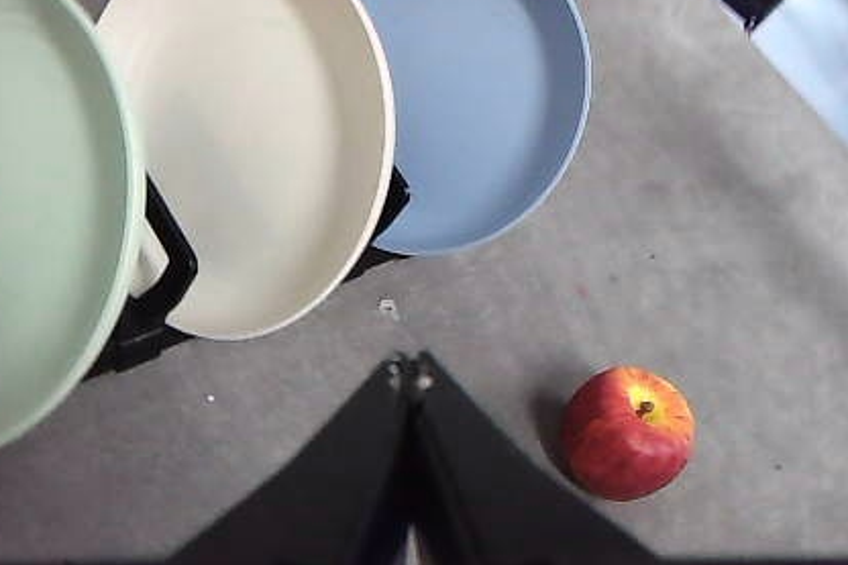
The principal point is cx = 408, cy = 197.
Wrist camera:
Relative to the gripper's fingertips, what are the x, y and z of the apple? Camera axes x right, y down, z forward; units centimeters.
[12.0, 9.7, 39.2]
